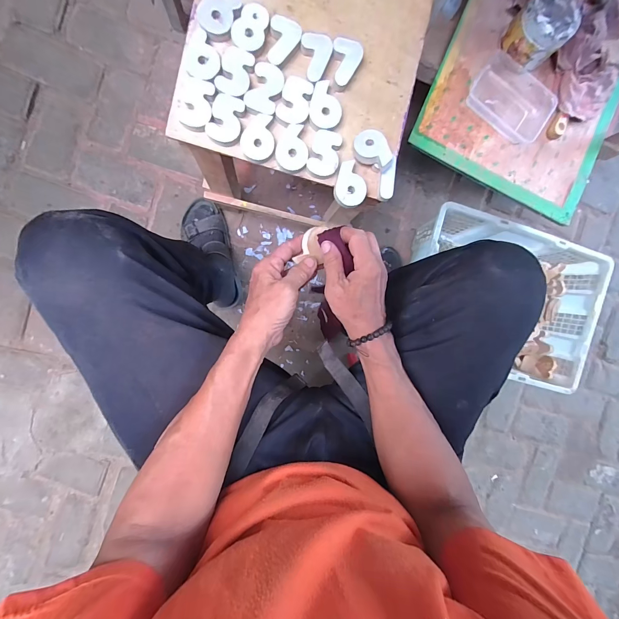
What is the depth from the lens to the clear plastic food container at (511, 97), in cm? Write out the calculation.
Opposite edges: (478, 74), (544, 128)
Real size across the view ≈ 17.4 cm
Apparent size = √((544 - 478)² + (128 - 74)²) = 85 px
Focal length ≈ 300 px
Depth = focal length · real size / apparent size = 300 · 17.4 / 85 = 61.4 cm
